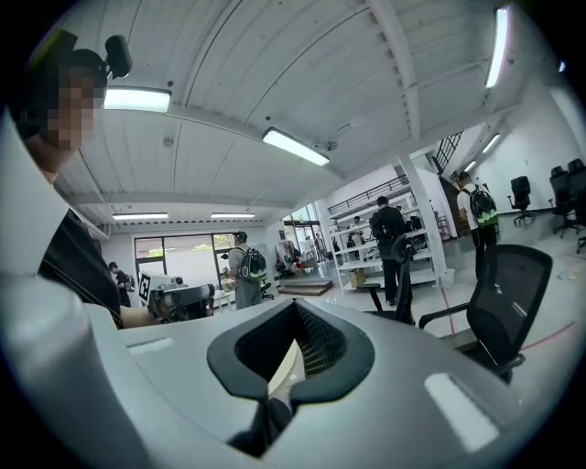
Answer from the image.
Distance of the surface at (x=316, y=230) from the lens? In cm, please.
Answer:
668.0 cm
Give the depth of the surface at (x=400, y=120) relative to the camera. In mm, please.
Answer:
1652 mm
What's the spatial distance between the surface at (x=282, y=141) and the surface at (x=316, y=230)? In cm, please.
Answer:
544.5 cm
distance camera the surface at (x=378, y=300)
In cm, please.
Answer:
117.3 cm
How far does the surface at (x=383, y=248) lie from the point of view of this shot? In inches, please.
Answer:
72.9 in
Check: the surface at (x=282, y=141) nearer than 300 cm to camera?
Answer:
Yes
